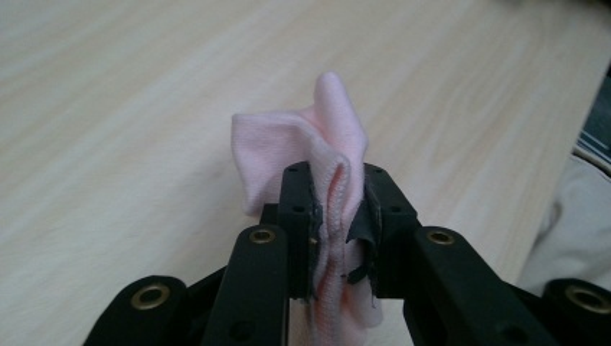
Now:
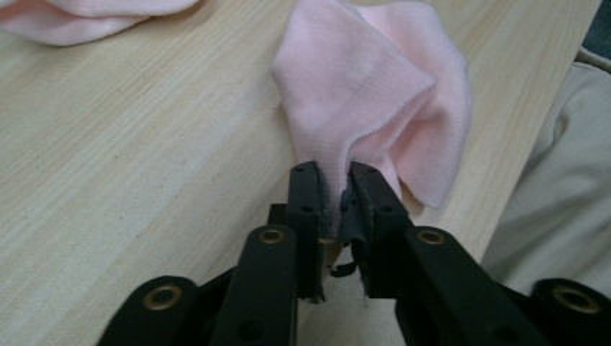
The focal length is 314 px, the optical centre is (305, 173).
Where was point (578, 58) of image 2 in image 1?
[570, 150]
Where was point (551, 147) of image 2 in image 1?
[547, 231]
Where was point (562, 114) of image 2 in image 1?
[557, 202]
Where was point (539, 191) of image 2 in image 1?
[538, 268]
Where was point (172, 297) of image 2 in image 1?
on the gripper
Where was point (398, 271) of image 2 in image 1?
on the gripper
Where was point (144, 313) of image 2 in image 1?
on the gripper
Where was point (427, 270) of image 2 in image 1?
on the gripper
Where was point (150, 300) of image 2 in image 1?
on the gripper
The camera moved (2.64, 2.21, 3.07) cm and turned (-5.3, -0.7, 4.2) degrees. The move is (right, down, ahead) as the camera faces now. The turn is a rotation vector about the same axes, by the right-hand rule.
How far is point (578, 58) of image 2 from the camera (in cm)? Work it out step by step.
Same point in image 1: (570, 150)
Lens distortion: small
Without the rotation = (570, 150) rotated by (5.3, 0.7, -4.2) degrees = (577, 100)
Parallax in y = 100 − 58 = 42 px
Pixels from centre = 100 − 173 = -73 px
Depth = (focal length × move down − pixels from centre × move ahead) / parallax = (314 × 2.21 − (-73) × 3.07) / 42 = (693.94 − (-224.11)) / 42 = 918.05 / 42 = 21.9 cm
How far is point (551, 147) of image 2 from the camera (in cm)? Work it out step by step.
Same point in image 1: (547, 231)
Lens distortion: small
Without the rotation = (547, 231) rotated by (5.3, 0.7, -4.2) degrees = (553, 184)
Parallax in y = 184 − 147 = 37 px
Pixels from centre = 184 − 173 = 11 px
Depth = (focal length × move down − pixels from centre × move ahead) / parallax = (314 × 2.21 − 11 × 3.07) / 37 = (693.94 − 33.77) / 37 = 660.17 / 37 = 17.8 cm
